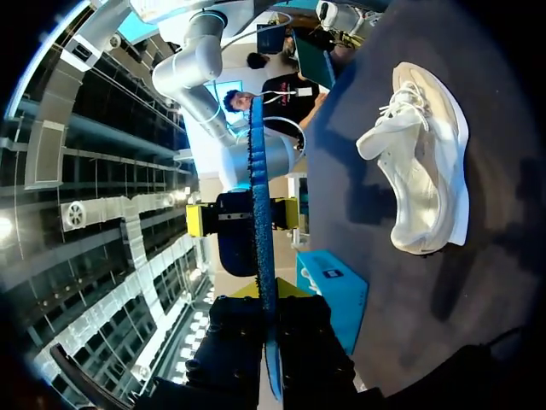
Measured from the camera, point (170,278) is 5.30 meters away.
Between point (266,278) and point (260,73), the object deeper in the scene is point (260,73).
Point (266,278) and point (146,290) are 5.77 meters apart.
Point (146,290) lies at roughly 3.91 meters from the camera.
Seen from the camera, point (356,80) lies at a depth of 0.37 meters.
Measured from the camera, the closer of point (201,307) and point (225,241) is point (225,241).
